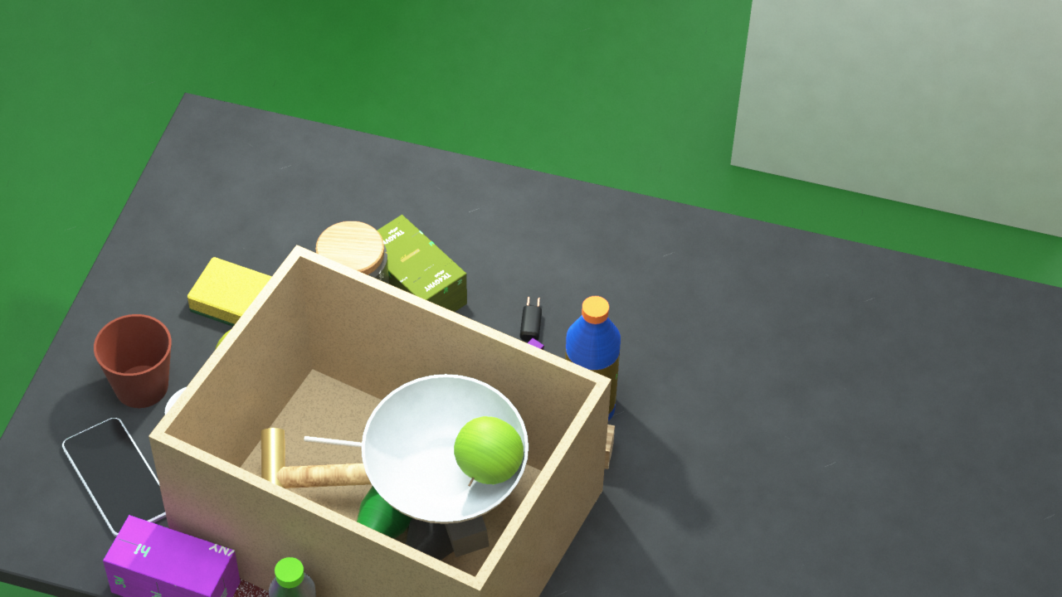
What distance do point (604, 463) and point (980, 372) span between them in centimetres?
50.3

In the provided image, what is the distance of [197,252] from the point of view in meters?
2.706

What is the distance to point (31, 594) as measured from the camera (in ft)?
10.820

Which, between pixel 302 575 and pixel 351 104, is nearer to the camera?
pixel 302 575

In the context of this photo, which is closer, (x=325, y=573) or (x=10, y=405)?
(x=325, y=573)

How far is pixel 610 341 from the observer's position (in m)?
2.439

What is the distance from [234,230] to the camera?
107.46 inches

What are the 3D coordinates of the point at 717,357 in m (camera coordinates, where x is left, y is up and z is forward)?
(-0.229, -0.073, 2.615)

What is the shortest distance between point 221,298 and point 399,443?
39.1 cm

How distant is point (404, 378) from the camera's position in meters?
2.502

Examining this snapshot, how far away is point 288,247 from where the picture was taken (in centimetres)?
271.3

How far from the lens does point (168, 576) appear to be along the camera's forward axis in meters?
2.330

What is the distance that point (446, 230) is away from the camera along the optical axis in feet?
8.974

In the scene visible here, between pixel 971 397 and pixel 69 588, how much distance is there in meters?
1.091

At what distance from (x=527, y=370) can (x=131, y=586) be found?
0.501 metres

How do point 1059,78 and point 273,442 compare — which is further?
point 1059,78

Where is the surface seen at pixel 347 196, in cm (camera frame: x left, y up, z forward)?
(23.9, 13.2, 276.7)
